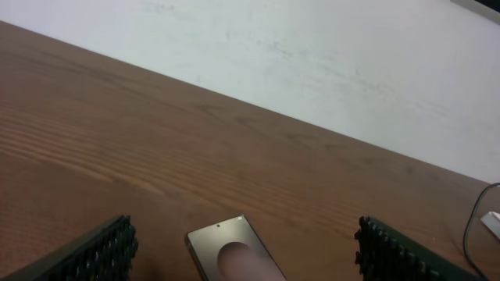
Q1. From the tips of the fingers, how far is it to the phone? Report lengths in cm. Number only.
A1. 18.6

